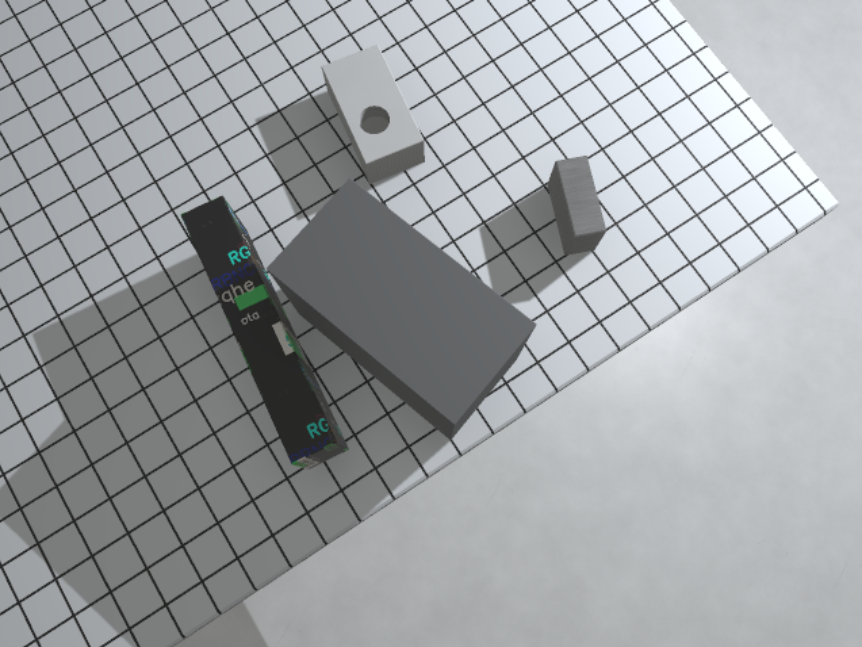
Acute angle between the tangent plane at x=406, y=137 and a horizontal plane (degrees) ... 1
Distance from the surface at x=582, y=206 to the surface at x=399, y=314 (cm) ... 15.9
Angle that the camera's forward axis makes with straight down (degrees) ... 14
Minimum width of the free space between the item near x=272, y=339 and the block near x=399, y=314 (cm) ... 0.8
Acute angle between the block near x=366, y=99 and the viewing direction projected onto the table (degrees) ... 22
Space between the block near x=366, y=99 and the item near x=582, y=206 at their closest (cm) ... 8.9
